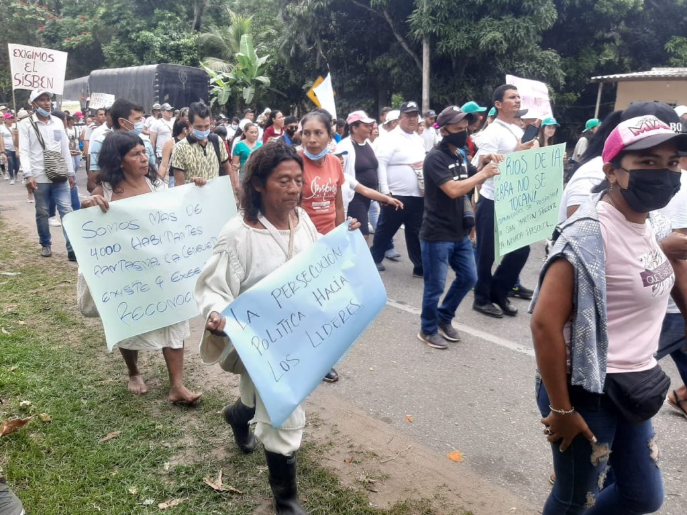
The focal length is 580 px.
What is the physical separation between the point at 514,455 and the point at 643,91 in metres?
17.0

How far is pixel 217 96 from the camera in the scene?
84.6 feet

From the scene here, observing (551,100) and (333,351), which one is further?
(551,100)

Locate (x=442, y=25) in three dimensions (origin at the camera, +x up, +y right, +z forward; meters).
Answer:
(6.30, 2.69, 15.80)

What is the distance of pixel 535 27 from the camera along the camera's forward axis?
51.4 feet

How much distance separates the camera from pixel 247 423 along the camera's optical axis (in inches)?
117

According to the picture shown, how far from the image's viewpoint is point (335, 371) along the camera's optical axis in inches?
164

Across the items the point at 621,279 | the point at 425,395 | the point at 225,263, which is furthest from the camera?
the point at 425,395

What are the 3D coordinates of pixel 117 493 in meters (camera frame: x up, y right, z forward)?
(-1.14, -1.09, 2.79)

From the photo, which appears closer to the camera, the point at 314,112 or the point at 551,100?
the point at 314,112

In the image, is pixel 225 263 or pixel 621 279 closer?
pixel 621 279

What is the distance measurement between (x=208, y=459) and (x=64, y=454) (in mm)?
781

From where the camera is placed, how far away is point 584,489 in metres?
1.95

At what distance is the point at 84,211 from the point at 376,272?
69.7 inches

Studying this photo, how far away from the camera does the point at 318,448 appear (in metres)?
3.19

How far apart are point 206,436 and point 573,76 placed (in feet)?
65.8

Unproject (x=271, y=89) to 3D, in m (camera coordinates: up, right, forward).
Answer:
(7.14, -3.06, 24.67)

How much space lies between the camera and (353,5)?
18891 millimetres

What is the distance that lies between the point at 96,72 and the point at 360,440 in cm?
2494

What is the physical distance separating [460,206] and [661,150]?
2.63m

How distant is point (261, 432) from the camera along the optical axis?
2484 millimetres

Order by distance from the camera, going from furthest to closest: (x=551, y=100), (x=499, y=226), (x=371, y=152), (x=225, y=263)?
1. (x=551, y=100)
2. (x=371, y=152)
3. (x=499, y=226)
4. (x=225, y=263)

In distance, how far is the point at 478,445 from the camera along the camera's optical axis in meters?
3.26
